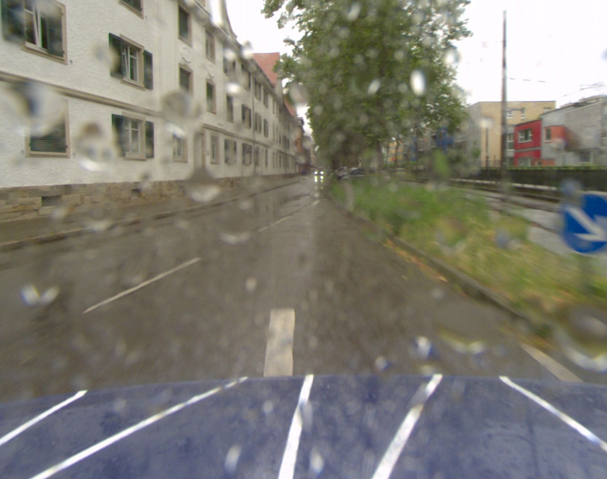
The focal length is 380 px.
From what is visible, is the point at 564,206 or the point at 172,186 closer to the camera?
the point at 564,206

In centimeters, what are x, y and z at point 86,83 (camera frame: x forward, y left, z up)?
(1251, 742, 532)

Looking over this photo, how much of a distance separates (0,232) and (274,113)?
34.2m

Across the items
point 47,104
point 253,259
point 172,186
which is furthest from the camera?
point 172,186

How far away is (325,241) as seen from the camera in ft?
28.6

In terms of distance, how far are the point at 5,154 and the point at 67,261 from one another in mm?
3712

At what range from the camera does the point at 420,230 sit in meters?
6.43

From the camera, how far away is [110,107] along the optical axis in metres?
13.3

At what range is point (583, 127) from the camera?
116 feet

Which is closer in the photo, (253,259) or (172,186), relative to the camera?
(253,259)

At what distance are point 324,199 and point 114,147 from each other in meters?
7.96

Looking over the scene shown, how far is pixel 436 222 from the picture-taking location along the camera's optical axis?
24.1ft

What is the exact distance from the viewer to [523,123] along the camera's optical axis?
47142mm

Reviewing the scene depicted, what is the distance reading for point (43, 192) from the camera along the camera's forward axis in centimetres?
1106

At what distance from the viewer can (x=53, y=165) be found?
447 inches

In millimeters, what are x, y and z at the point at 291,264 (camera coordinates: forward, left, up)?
(6683, 196, -411)

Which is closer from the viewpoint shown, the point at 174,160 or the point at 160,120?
the point at 160,120

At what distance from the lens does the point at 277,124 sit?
43039 mm

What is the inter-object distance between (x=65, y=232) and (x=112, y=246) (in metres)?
4.91

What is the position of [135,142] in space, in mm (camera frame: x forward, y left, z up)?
(15521, 6966, 4068)

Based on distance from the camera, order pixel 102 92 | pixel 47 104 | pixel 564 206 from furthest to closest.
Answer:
pixel 102 92 > pixel 47 104 > pixel 564 206

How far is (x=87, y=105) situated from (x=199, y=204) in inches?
219

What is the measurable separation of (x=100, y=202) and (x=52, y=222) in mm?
2758
